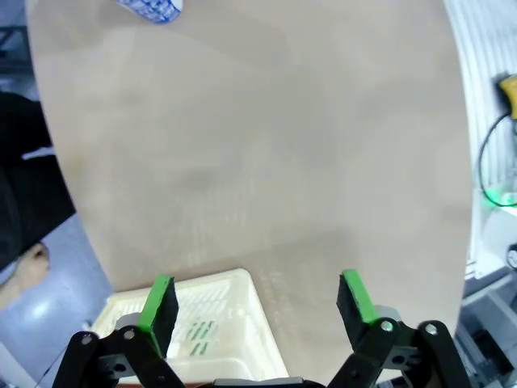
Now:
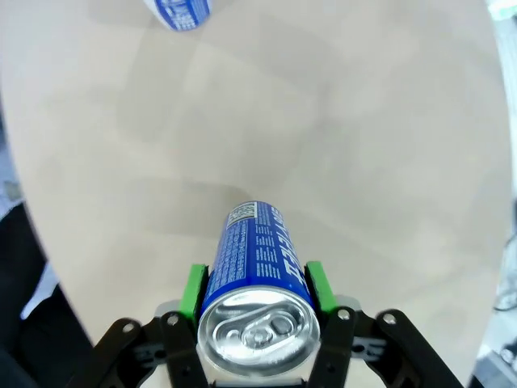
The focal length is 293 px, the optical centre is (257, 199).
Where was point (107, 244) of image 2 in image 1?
[80, 60]
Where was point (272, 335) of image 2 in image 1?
out of view
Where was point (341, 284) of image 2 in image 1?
[264, 76]
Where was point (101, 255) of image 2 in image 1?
[75, 71]
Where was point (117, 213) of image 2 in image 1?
[90, 35]
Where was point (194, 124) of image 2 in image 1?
out of view
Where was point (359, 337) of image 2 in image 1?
on the gripper
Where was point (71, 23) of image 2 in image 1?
out of view
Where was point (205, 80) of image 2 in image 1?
out of view
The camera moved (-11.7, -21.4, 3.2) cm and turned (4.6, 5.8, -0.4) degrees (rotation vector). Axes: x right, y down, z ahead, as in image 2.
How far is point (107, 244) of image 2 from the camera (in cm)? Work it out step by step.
Match in image 1: (80, 60)
Lens distortion: too large to triangulate
Estimated depth ≈ 27.5 cm
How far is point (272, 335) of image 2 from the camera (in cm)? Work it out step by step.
Match in image 1: out of view, so can't triangulate
Estimated depth ≈ 10.9 cm
